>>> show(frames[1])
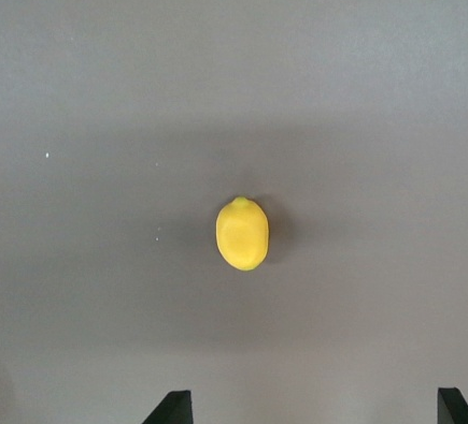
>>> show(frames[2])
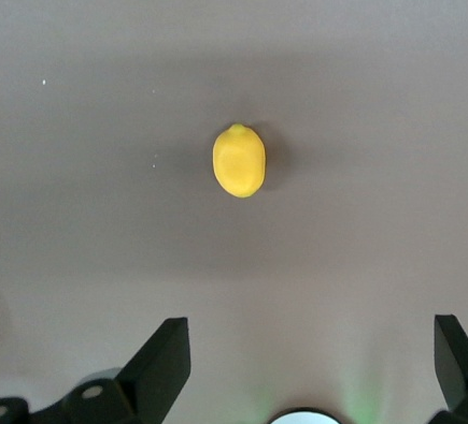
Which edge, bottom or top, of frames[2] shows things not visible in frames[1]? bottom
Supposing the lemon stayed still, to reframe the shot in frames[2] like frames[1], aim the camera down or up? up
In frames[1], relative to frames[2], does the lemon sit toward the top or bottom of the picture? bottom
